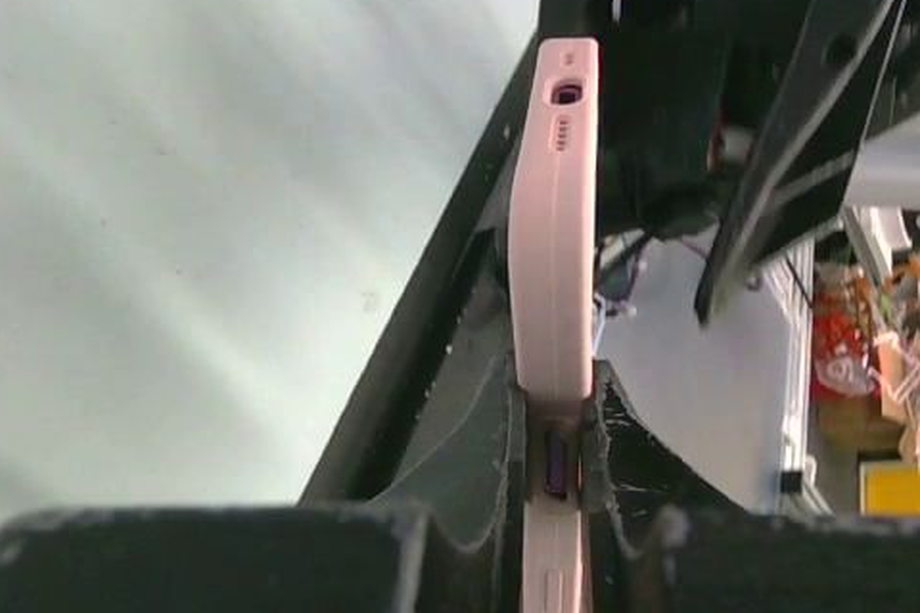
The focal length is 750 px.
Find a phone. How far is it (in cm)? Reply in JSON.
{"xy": [556, 163], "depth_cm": 10.9}
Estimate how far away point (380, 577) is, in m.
0.03
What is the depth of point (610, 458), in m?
0.09
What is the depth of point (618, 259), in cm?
60.0
